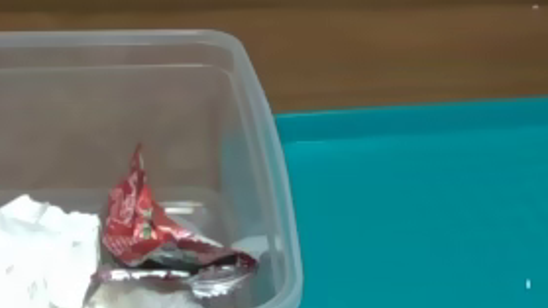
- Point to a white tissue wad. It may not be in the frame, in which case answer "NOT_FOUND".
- column 10, row 281
